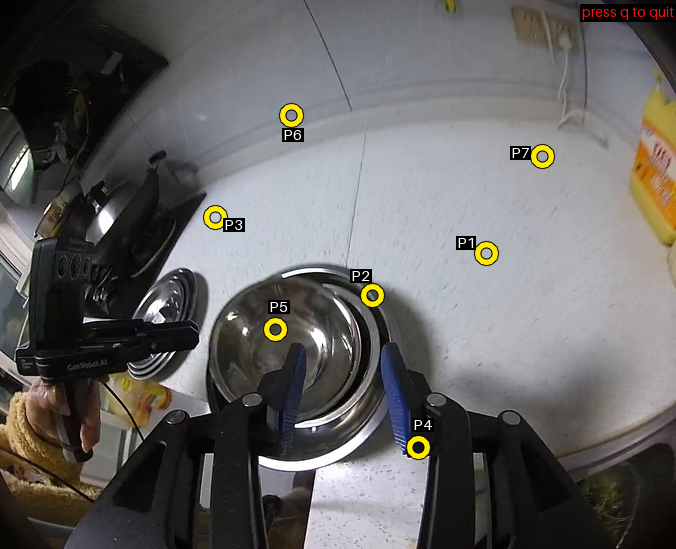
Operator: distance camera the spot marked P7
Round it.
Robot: Its depth is about 29 centimeters.
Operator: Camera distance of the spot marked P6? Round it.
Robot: 47 centimeters, roughly.
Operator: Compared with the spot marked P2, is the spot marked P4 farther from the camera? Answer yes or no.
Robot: no
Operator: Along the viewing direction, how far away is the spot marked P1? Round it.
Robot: The camera is 25 centimeters from the spot marked P1.
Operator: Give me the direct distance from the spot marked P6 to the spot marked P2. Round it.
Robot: Estimated: 46 centimeters.
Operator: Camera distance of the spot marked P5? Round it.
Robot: The camera is 23 centimeters from the spot marked P5.
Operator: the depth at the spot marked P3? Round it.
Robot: That's 50 centimeters.
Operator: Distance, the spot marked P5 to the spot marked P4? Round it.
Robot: Estimated: 18 centimeters.
